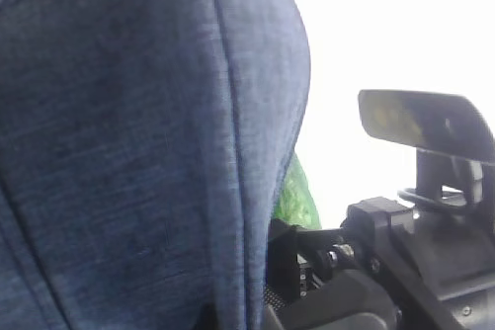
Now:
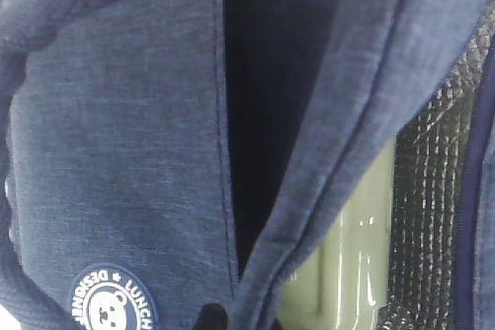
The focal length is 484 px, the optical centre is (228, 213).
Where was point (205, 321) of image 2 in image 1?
on the gripper
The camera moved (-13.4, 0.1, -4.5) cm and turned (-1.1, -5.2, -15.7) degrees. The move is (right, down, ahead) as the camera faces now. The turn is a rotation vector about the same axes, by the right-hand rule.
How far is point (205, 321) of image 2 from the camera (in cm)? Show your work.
Match in image 1: it moves with the camera, so can't triangulate
Estimated depth: about 10.6 cm
